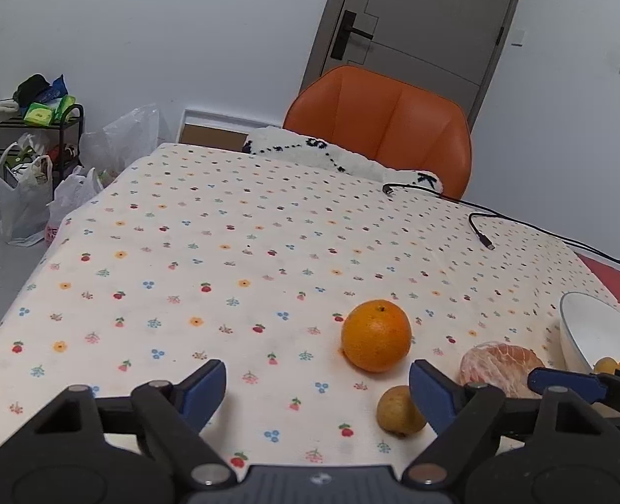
(1) Of the black rack at (25, 145) and the surface at (439, 184), which one is farther from the camera? Answer in JSON.
Solution: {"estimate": "black rack at (25, 145)"}
(2) Range to the surface at (539, 11)? I need it in inches. No need to be exact. Answer in JSON.
Solution: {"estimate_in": 47}
(3) distance the surface at (595, 381) and the black rack at (25, 145)
I need it in inches. No need to be exact. Answer in JSON.
Solution: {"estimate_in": 74}
(4) Tell me the distance between the surface at (439, 184) and the surface at (339, 153). I need it in inches. No need to be exact. Answer in JSON.
Solution: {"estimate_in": 10}
(5) what is distance of the surface at (339, 153) to the camera
I need it in inches. No need to be exact. Answer in JSON.
Solution: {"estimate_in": 33}
(6) Looking at this photo, what's the depth of the surface at (200, 37)? I need it in inches. No need to be exact. Answer in JSON.
Solution: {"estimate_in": 55}
(7) So how far away from us is the surface at (613, 336) in this picture? I need it in inches. No need to be exact. Answer in JSON.
Solution: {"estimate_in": 12}
(8) Estimate the camera's range to the surface at (595, 381). I need it in inches. No need to be exact. Answer in JSON.
Solution: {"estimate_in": 6}
